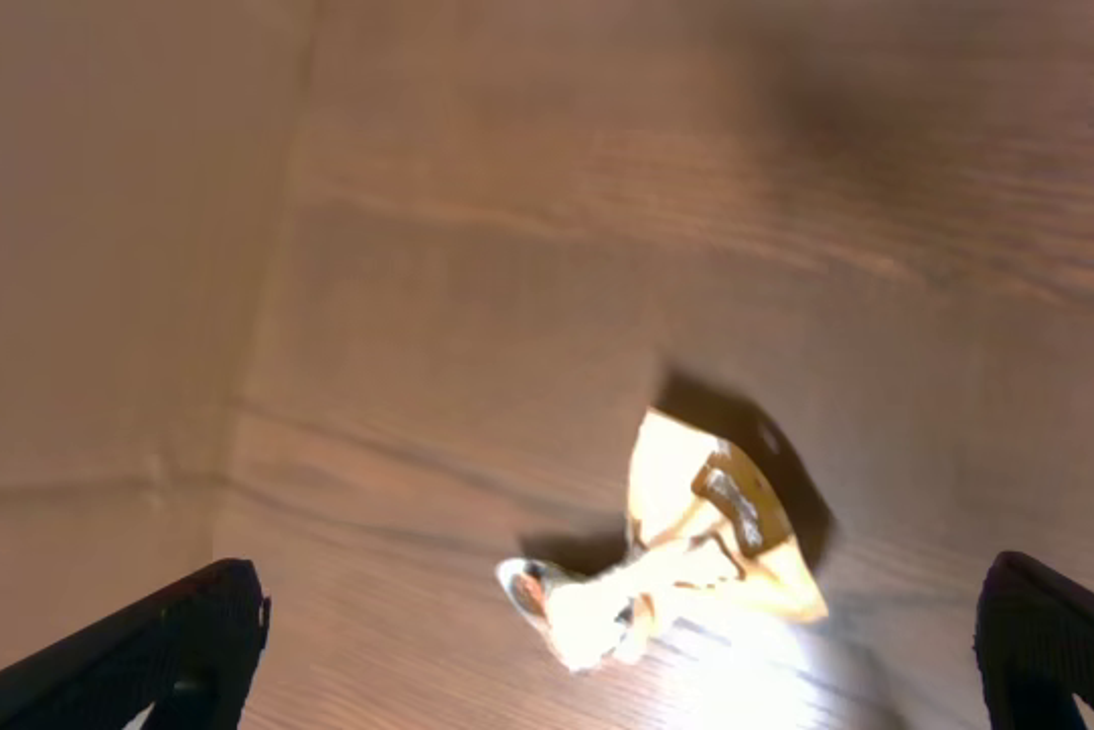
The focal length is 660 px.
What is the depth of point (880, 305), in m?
0.413
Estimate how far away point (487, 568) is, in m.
0.487
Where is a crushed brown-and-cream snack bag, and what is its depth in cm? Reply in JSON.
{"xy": [716, 554], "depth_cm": 38.7}
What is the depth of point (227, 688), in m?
0.089
